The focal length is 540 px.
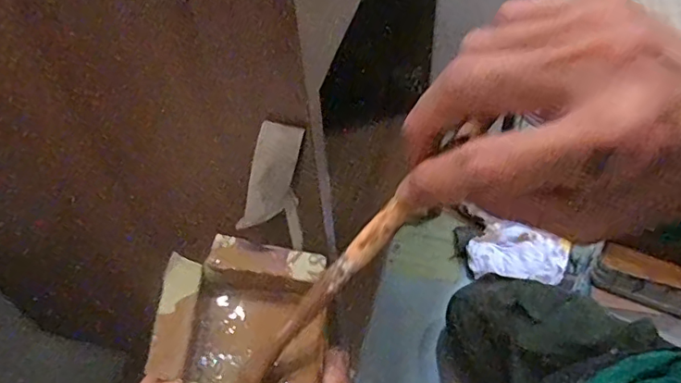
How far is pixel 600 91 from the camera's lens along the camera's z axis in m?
0.168

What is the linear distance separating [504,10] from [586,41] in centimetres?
4.4

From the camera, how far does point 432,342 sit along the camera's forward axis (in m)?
0.837

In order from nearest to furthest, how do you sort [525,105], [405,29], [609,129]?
[609,129], [525,105], [405,29]

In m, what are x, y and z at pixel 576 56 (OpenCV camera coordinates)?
(0.076, -0.043, 0.175)

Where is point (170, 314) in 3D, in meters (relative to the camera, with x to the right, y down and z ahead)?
(-0.075, 0.054, 0.240)

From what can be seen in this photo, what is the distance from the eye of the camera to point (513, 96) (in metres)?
0.186

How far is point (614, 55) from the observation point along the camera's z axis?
0.169m

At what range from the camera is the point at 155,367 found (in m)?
0.219

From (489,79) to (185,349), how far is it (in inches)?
6.49

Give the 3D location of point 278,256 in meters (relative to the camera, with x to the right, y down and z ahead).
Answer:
(-0.031, 0.033, 0.272)

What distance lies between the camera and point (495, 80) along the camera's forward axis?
18.7 centimetres

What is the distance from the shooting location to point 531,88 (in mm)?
182

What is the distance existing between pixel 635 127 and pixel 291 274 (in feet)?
0.548

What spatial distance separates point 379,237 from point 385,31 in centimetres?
71.3

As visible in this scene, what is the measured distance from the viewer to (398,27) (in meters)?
0.882

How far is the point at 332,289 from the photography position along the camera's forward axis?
0.234m

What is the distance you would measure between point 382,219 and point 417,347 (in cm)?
65.4

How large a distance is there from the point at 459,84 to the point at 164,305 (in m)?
0.157

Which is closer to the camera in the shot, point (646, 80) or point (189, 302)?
point (646, 80)

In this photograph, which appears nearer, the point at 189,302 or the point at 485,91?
the point at 485,91

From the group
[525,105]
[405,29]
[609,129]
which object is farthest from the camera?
[405,29]
